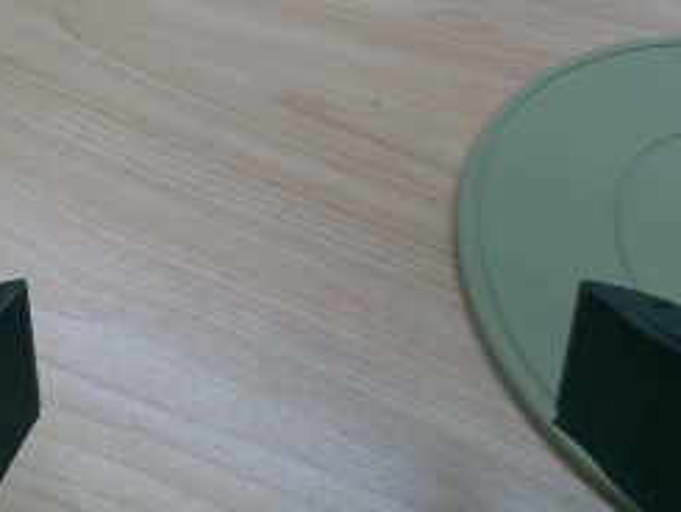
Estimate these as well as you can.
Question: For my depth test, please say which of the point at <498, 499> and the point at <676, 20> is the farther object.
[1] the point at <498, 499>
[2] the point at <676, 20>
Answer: [2]

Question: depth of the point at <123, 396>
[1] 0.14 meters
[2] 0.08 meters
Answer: [1]

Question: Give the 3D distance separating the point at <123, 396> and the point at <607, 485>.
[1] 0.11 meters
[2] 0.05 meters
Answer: [1]

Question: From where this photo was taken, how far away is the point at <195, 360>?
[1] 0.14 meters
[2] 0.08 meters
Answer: [1]

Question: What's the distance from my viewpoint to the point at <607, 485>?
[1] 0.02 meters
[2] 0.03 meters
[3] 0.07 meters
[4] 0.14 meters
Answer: [4]

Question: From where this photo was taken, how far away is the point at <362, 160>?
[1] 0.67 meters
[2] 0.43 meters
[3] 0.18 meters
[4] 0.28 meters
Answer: [3]

